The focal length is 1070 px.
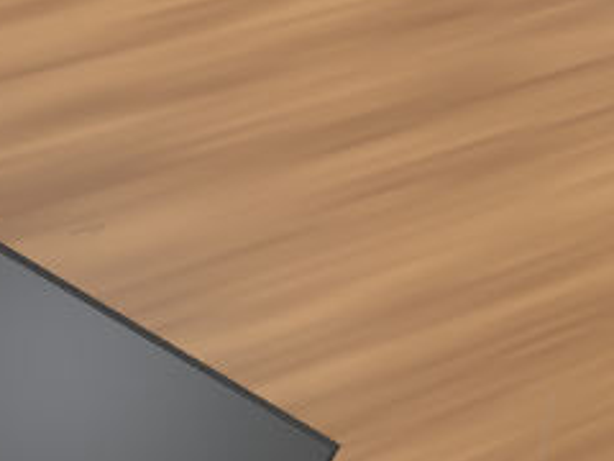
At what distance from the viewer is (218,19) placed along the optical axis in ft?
0.607

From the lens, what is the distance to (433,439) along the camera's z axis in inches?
7.36

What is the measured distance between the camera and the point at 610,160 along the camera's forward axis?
198 millimetres

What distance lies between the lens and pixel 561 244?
194 millimetres

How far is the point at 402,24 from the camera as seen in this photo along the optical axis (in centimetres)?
19.2

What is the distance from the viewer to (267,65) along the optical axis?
7.33 inches

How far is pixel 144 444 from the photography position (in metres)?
0.156
